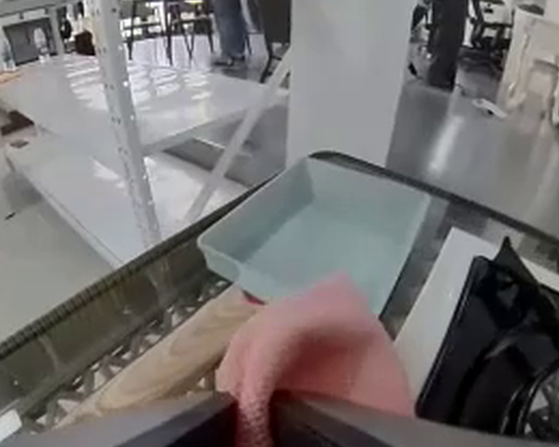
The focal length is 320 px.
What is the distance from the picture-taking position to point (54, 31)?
1.691 metres

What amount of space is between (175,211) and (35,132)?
1.625 m

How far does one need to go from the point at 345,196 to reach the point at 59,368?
340 mm

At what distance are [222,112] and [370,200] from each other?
0.540 metres

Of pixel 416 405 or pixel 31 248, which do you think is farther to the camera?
pixel 31 248

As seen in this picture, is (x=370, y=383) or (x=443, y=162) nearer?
(x=370, y=383)

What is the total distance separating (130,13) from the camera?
305.6 centimetres

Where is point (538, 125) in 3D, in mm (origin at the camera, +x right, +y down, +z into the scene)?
(1953, -729, 2046)

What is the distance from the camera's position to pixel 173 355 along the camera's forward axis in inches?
6.55

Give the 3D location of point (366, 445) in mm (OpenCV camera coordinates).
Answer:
(21, 52, 67)

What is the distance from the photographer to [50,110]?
0.835 metres

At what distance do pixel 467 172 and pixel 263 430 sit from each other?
1.644 meters

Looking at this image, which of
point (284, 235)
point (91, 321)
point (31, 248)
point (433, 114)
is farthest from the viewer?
point (433, 114)

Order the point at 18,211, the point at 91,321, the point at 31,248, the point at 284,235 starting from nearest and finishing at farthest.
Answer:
1. the point at 91,321
2. the point at 284,235
3. the point at 31,248
4. the point at 18,211

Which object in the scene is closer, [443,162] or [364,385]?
[364,385]

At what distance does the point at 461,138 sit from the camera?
1.744m

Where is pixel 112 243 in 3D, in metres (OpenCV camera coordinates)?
(-0.585, 0.072, 1.045)

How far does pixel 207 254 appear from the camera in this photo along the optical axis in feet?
0.895

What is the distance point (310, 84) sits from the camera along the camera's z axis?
75.2 cm

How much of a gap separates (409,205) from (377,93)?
49.7 centimetres

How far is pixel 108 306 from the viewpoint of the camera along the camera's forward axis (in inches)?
10.07

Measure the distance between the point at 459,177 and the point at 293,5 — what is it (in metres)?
1.116

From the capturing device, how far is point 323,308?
12.5 cm
